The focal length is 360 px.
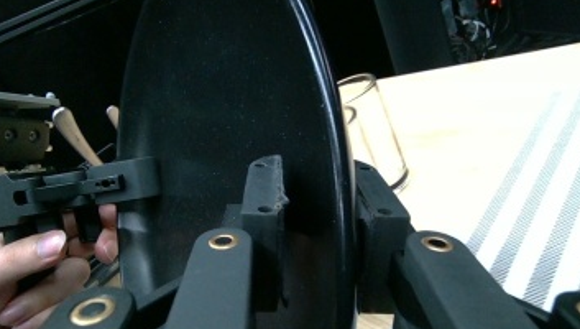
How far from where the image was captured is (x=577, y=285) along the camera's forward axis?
8.03 inches

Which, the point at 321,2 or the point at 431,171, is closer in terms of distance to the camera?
the point at 431,171

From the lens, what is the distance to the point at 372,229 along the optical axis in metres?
0.07

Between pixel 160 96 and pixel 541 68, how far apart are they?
422 millimetres

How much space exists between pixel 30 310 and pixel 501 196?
343 mm

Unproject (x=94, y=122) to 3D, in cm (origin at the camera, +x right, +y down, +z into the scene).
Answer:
(-61.1, -13.1, 109.9)

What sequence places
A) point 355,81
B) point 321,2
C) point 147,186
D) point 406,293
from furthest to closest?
point 321,2
point 355,81
point 147,186
point 406,293

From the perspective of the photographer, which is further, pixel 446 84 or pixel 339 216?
pixel 446 84

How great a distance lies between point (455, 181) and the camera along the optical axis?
12.73 inches

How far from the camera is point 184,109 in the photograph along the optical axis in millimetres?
186

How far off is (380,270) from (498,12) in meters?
2.07

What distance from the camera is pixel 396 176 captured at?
1.143 ft

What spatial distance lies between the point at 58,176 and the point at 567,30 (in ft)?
6.36

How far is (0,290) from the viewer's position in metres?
0.20

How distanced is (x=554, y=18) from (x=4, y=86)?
2.06 m

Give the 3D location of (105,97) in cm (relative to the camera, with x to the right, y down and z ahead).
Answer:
(-58.4, -21.1, 111.8)

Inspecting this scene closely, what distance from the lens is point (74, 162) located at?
3.452 feet

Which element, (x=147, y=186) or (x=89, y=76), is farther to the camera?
(x=89, y=76)

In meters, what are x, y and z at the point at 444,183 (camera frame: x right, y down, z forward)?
(0.141, 0.017, 0.328)

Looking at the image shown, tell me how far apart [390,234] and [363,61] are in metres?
1.56

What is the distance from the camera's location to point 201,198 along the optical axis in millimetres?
180

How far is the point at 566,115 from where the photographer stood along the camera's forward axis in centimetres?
32.8

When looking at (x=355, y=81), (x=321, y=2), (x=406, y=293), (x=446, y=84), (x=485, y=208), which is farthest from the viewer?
(x=321, y=2)
